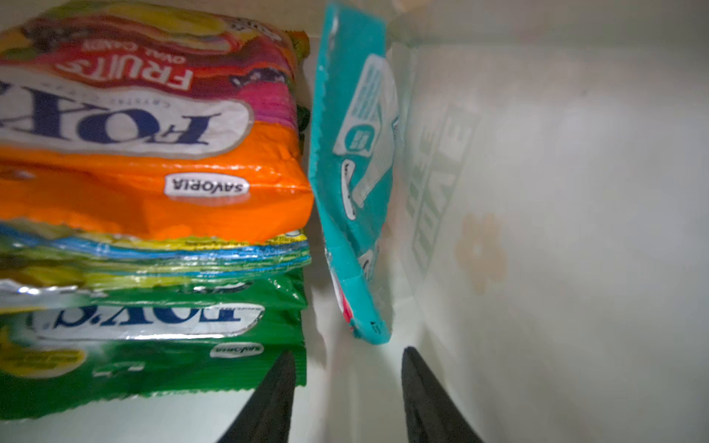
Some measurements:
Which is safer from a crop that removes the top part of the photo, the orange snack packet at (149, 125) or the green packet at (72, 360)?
the green packet
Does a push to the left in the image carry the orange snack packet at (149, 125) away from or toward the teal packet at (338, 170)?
away from
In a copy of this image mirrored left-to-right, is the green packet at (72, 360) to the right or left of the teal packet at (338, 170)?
right
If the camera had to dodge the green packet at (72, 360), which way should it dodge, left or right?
right
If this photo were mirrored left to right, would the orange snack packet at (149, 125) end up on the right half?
yes
